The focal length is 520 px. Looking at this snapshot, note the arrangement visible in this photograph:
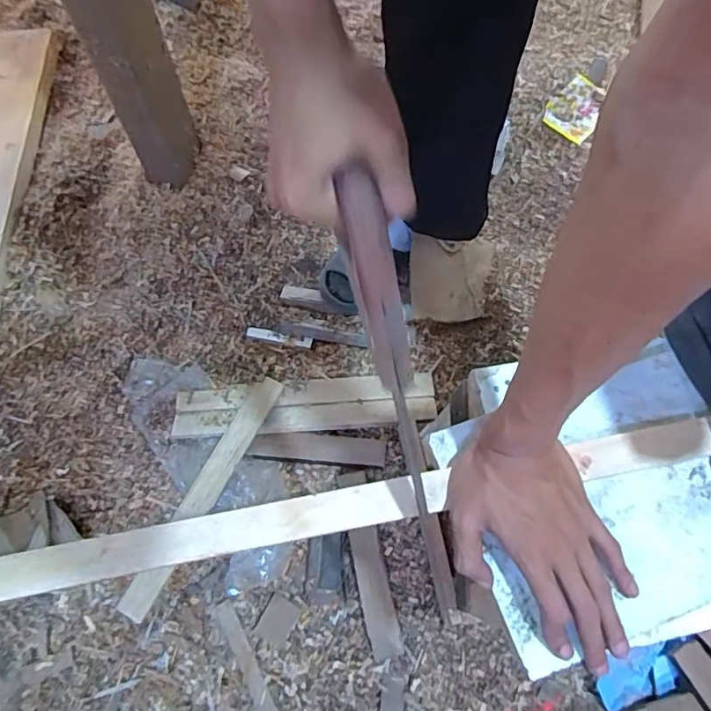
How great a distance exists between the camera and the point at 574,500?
1.176 ft

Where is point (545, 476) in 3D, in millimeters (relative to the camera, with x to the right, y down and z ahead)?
(130, 83, 356)

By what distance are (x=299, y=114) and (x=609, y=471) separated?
33.1 centimetres

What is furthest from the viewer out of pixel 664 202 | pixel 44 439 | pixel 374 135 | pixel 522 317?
pixel 522 317

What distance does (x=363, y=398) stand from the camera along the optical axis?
30.55 inches

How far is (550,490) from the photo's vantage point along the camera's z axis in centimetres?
35.4

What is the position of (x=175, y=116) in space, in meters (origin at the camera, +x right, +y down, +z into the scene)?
(-0.285, -0.379, 0.832)

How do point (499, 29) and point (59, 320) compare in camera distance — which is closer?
point (499, 29)

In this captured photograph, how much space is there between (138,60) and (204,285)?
0.315 metres

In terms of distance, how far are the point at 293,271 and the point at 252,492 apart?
1.197 feet

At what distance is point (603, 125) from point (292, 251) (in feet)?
2.374

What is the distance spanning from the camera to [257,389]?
75.2 cm

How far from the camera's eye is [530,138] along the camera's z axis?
0.988 m

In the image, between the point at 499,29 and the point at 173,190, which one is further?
the point at 173,190

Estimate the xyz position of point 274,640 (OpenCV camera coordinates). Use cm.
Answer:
(-10.2, 36.1, 66.2)

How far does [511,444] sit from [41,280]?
0.781m

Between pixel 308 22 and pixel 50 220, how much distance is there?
30.21 inches

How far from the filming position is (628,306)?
0.211 metres

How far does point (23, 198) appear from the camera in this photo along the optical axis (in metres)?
0.869

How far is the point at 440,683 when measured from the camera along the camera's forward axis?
64.0 centimetres

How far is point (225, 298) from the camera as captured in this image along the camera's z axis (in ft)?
2.722

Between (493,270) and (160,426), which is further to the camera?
(493,270)

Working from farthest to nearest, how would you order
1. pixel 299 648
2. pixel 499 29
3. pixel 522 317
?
pixel 522 317, pixel 299 648, pixel 499 29
